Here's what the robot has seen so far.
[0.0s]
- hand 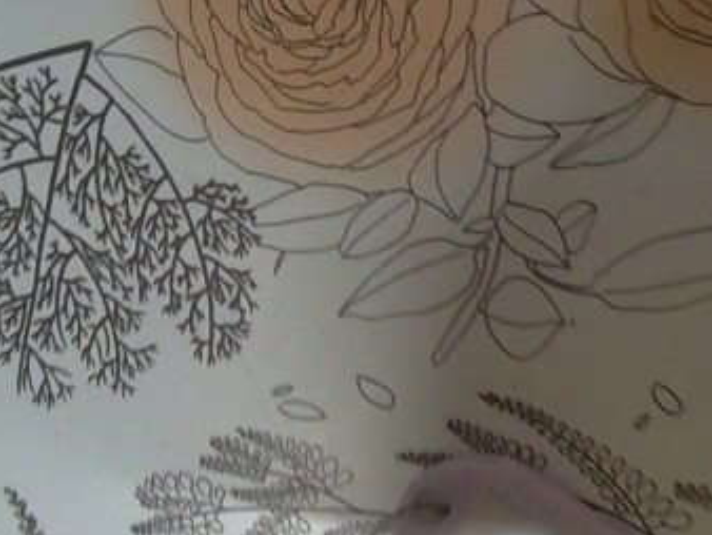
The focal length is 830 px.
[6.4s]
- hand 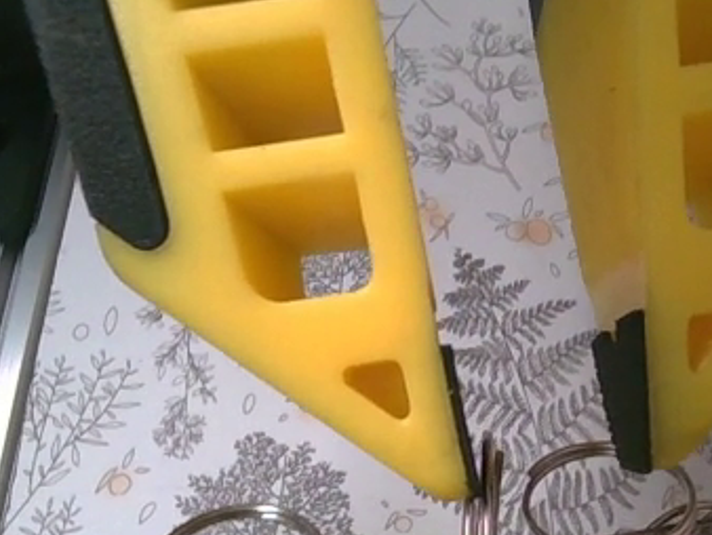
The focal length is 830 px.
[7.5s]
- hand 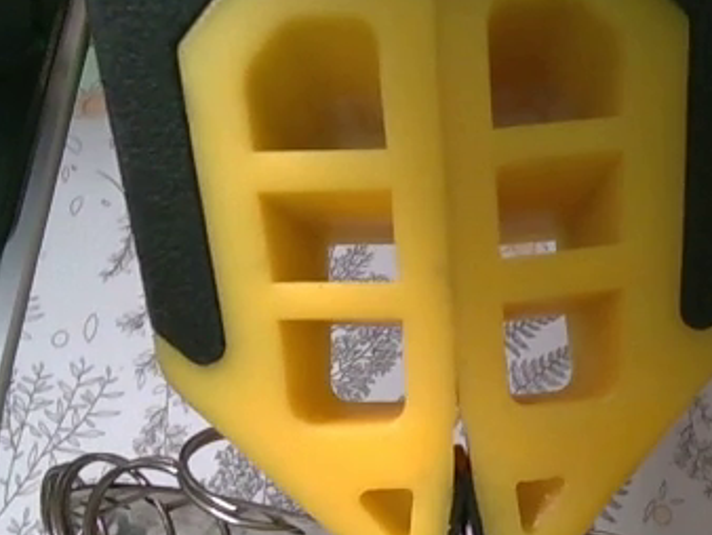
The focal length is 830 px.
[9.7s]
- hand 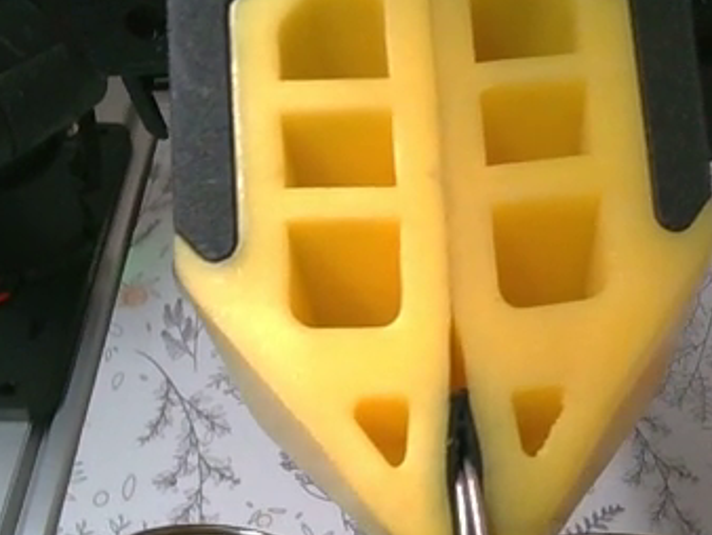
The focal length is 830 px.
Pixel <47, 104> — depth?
34.5 cm
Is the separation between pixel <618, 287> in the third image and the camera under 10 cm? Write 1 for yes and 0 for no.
1
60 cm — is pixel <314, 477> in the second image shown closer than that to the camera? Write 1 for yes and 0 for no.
1
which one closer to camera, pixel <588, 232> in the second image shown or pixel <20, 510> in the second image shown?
Pixel <588, 232> in the second image shown
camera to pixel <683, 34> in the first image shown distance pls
8.0 cm
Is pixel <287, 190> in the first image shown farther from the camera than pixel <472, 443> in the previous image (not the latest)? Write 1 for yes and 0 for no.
1
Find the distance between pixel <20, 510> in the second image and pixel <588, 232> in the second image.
25.8 cm
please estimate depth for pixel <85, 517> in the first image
11.9 cm
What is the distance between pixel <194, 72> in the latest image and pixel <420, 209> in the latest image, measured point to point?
2.6 cm
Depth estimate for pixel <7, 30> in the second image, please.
35.3 cm
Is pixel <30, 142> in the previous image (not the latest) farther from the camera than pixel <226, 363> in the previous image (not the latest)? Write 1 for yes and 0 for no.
1
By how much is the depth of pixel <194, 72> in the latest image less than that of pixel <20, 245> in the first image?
2.8 cm
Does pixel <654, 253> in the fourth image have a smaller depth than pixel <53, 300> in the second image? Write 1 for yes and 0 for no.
1
